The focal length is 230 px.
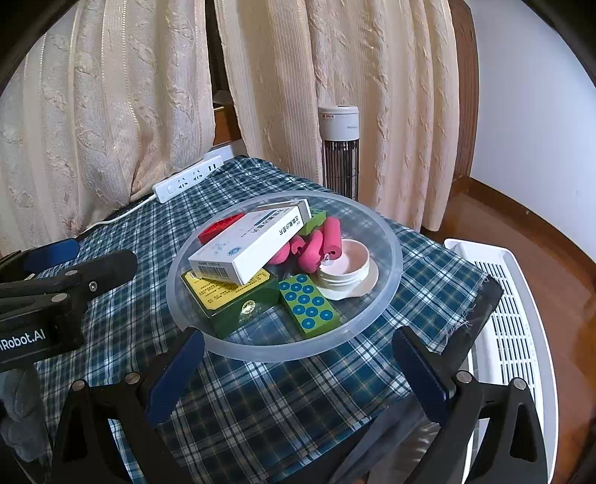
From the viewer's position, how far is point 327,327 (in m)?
0.164

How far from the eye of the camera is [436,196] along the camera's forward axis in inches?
45.36

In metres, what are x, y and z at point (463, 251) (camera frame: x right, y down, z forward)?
(0.350, -0.022, 0.398)

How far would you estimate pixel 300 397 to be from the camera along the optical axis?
0.450ft

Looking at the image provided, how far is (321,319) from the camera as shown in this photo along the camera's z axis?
166 mm

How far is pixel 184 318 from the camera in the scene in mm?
157

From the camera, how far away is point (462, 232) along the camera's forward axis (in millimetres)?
1370

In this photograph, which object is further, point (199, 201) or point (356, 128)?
point (356, 128)

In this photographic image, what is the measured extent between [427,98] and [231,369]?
3.922ft

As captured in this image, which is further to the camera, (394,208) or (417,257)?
(394,208)

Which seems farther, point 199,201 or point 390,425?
point 199,201

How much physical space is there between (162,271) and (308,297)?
0.200 metres

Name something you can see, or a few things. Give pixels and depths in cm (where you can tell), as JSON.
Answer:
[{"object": "white medicine box", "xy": [253, 238], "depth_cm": 16.2}, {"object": "white power strip", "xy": [186, 182], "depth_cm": 46.0}, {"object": "blue plaid cloth", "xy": [282, 394], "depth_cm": 14.0}, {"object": "clear plastic bowl", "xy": [391, 245]}, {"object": "white lid", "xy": [346, 268], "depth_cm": 19.2}, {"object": "green dotted block", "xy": [308, 311], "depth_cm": 17.3}]

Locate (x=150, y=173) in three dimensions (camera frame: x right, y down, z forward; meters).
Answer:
(-0.374, -0.221, 0.455)

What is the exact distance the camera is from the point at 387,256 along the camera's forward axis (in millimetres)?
197

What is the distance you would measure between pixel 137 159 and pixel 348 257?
54.6 cm

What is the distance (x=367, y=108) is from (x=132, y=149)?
753mm

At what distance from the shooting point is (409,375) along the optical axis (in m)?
0.082
